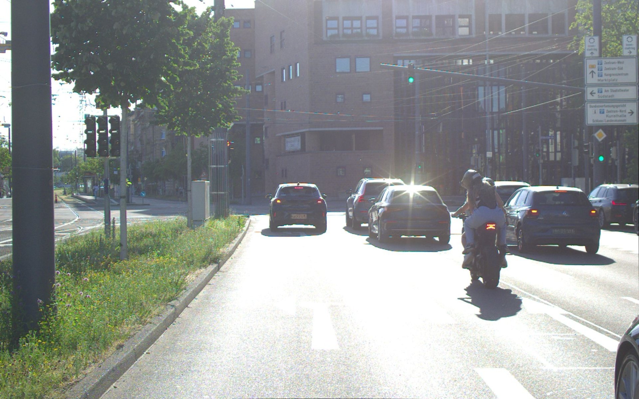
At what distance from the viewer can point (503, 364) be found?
9.55 m

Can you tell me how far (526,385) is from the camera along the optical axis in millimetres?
8600

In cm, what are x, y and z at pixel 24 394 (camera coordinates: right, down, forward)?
(-178, 120, 694)

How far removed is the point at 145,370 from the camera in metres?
9.08

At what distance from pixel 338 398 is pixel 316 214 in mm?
25924

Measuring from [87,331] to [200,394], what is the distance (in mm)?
2037

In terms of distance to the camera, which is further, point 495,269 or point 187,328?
point 495,269

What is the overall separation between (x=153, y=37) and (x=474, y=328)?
24.3ft

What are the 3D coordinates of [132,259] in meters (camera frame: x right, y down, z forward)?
(-2.90, 0.99, 17.84)

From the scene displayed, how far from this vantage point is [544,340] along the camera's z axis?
11.1 meters

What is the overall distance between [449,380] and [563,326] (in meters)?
3.81

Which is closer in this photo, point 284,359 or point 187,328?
point 284,359

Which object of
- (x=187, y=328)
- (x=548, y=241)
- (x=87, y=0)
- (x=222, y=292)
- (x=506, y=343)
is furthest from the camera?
(x=548, y=241)

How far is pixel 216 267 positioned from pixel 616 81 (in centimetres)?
3442

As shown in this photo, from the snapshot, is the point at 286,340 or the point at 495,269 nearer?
the point at 286,340

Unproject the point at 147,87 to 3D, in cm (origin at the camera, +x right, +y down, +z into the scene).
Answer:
(-262, -166, 1763)

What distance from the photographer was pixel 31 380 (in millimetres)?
7147

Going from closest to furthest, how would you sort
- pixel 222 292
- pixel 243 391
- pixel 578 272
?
pixel 243 391 → pixel 222 292 → pixel 578 272

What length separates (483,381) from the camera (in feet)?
28.7

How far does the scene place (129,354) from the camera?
9.16 metres

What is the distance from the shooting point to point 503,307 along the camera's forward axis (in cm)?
1392

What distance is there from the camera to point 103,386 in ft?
25.7

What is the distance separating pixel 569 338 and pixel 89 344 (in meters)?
4.78
